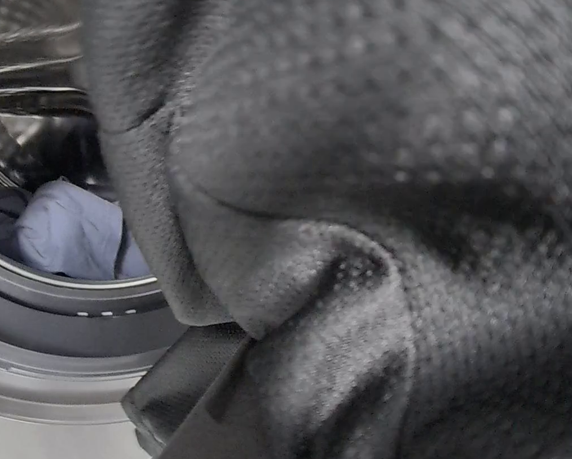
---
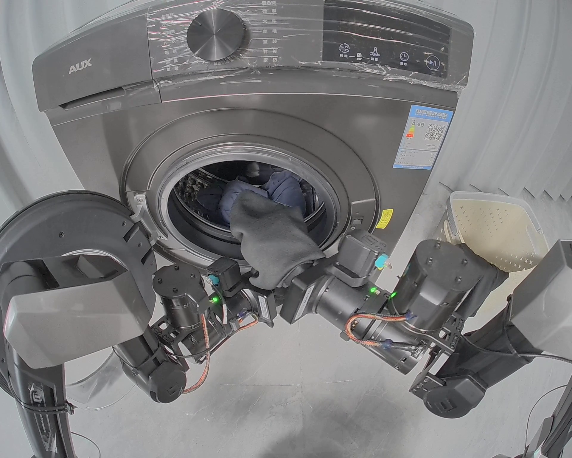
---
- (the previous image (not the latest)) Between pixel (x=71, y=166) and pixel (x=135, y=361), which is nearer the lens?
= pixel (x=135, y=361)
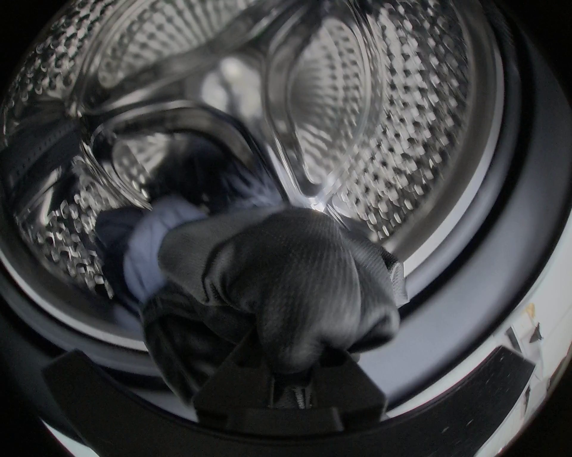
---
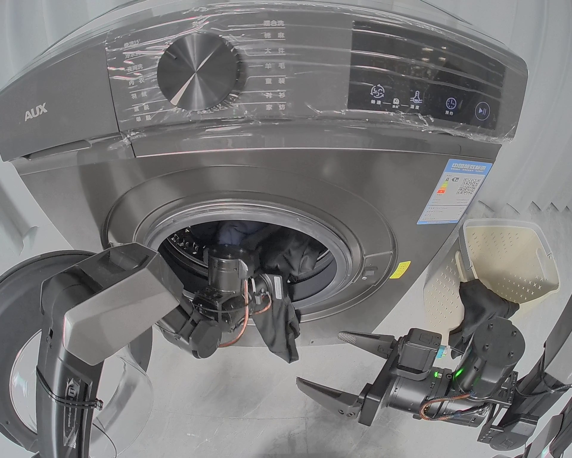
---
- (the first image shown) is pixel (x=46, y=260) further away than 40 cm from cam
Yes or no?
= No
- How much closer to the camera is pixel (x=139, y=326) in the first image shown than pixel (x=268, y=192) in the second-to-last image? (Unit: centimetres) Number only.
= 6.6
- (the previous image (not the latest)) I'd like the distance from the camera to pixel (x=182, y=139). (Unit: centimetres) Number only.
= 19.4
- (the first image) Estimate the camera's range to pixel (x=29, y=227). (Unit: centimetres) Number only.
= 25.1
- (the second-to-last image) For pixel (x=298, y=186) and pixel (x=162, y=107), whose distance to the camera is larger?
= pixel (x=298, y=186)
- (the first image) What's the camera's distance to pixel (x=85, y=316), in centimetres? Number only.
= 21.1
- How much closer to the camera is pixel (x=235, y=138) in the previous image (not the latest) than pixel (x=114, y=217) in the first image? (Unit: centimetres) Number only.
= 12.4
